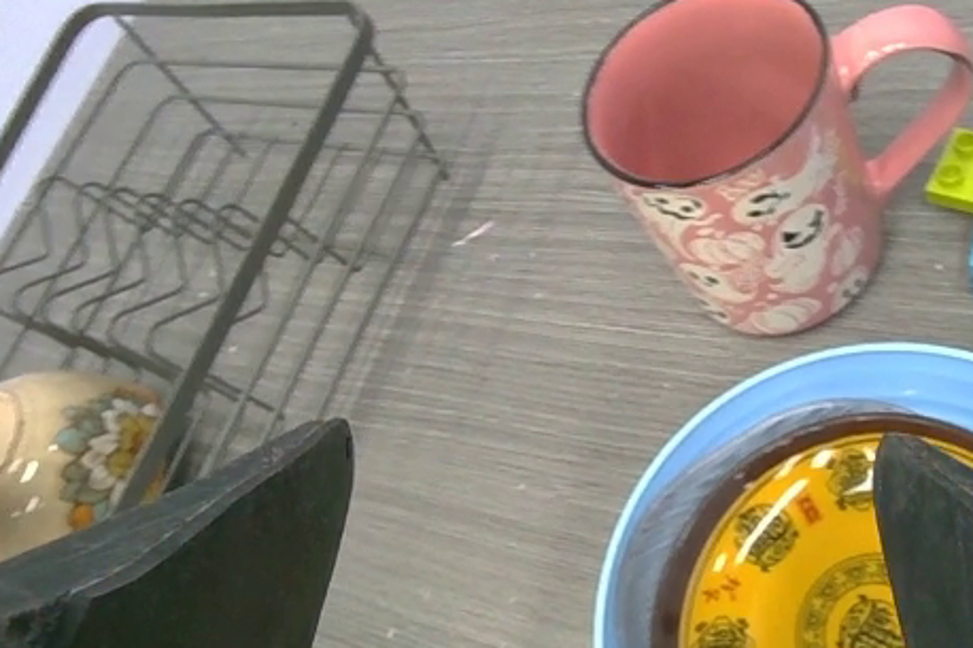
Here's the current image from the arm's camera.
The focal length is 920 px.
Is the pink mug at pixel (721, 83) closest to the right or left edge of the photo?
right
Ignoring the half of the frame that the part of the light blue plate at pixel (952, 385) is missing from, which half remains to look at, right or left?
right
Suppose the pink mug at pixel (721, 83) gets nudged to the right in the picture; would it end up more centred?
no
